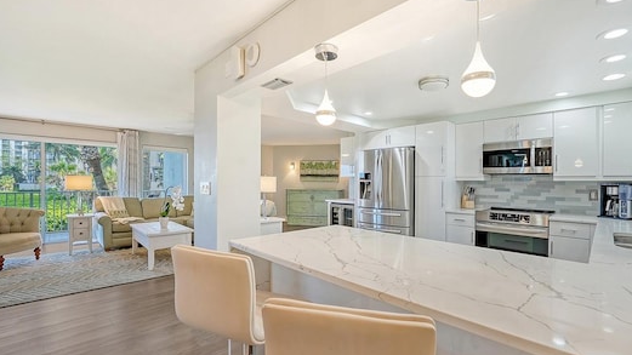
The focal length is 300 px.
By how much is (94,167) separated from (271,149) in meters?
4.06

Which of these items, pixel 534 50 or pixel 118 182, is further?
pixel 118 182

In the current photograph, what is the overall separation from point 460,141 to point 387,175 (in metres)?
1.08

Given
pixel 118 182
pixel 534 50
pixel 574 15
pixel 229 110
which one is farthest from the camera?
pixel 118 182

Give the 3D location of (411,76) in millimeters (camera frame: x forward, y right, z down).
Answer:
(2749, 895, -922)

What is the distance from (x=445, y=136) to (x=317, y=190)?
4.99 m

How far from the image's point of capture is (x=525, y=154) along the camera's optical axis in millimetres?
3392

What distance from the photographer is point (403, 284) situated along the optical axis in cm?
100

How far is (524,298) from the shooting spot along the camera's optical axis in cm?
84

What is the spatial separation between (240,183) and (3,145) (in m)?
5.73

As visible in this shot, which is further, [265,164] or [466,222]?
[265,164]

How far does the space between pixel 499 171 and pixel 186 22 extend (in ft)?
11.6

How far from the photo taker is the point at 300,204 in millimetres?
8617

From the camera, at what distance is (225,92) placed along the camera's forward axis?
263 centimetres

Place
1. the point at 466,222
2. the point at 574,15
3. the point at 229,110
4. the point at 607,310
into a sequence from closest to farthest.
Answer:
the point at 607,310, the point at 574,15, the point at 229,110, the point at 466,222

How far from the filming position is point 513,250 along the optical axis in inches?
130

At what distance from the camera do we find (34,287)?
3.61m

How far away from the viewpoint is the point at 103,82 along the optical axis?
12.1 ft

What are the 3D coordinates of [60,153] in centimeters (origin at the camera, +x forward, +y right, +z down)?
(640, -496, -45)

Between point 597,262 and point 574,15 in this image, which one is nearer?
point 597,262

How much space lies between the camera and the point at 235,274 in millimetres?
1170

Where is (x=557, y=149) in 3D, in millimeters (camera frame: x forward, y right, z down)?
(3145, 2700, -309)

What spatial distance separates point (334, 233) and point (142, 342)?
1.70 meters
